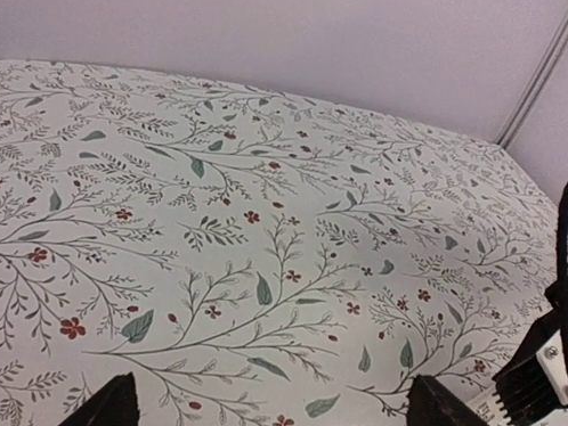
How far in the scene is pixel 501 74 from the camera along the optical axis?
76.4cm

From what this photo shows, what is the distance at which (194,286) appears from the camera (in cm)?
30.9

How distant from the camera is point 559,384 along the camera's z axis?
0.159 metres

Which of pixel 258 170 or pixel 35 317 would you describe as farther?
pixel 258 170

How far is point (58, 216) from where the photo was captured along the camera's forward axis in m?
0.309

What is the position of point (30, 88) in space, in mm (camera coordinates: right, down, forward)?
(-350, -171, 439)

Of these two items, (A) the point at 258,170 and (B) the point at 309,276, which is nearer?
(B) the point at 309,276

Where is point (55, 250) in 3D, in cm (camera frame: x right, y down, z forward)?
(-19.0, 3.2, 28.5)

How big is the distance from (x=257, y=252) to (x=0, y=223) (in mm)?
239

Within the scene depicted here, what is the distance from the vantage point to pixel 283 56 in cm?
62.2

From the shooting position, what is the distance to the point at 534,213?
64.4cm

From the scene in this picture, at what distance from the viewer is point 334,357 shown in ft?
0.983

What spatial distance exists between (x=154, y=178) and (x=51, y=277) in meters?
0.158

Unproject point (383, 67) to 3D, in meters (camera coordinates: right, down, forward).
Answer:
(0.190, -0.273, 0.685)

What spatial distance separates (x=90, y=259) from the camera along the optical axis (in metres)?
0.292

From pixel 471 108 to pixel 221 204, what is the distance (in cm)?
69.3

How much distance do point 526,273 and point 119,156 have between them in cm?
55.5

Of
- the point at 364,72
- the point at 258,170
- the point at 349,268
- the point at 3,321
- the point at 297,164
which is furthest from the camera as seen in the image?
the point at 364,72

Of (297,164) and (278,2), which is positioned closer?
(297,164)

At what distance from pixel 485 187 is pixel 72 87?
0.697 m

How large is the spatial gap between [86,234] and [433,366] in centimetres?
33.1

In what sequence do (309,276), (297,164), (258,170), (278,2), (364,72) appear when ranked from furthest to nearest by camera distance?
(364,72)
(278,2)
(297,164)
(258,170)
(309,276)

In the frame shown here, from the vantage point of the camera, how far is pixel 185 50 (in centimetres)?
57.2
